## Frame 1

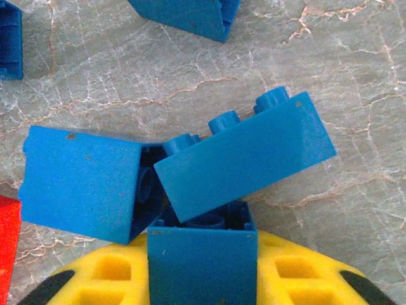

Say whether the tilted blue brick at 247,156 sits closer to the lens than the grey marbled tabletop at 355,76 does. Yes
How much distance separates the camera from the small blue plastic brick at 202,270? 2.6in
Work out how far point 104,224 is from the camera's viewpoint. 3.0in
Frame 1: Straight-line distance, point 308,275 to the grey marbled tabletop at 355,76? 2.9in
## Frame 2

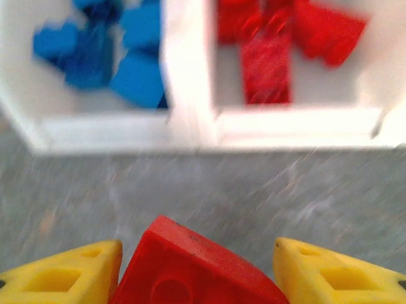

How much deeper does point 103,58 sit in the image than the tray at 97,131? 1.1in
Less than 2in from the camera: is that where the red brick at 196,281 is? No
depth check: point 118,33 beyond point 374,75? Yes
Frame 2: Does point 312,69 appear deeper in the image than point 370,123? Yes
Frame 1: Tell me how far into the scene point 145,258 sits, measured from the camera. 2.8in
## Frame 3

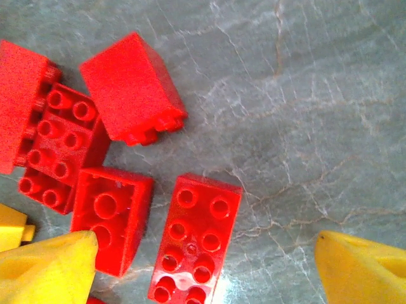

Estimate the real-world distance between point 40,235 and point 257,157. 5.6in
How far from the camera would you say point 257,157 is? 5.1in
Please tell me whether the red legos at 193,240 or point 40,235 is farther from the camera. Point 40,235
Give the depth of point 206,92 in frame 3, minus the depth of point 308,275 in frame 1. 2.7in
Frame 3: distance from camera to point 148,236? 5.6in
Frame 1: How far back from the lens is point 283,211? 3.9in
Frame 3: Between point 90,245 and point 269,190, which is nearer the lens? Point 90,245
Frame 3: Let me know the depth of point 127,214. 5.0in
